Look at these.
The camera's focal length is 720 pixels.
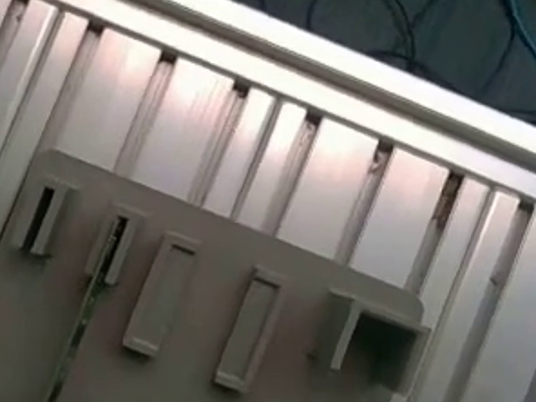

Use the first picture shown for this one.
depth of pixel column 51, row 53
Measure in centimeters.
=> 35.4 centimetres.
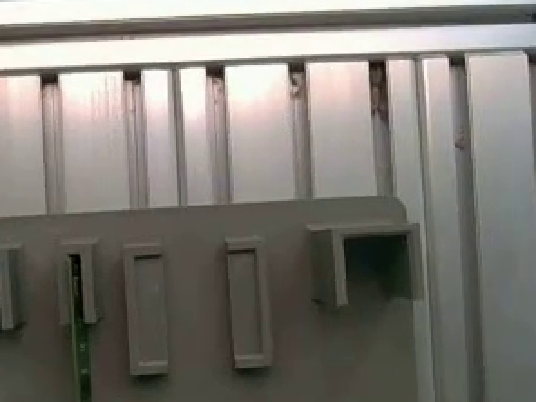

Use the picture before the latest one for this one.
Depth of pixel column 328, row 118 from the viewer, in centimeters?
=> 37.6 centimetres.
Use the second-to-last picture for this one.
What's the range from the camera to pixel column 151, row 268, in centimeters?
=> 33.8 centimetres.
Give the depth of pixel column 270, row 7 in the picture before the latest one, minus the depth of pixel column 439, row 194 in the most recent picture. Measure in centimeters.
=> 87.6 centimetres.
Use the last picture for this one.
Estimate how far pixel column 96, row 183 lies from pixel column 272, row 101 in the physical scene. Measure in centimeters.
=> 9.3 centimetres.
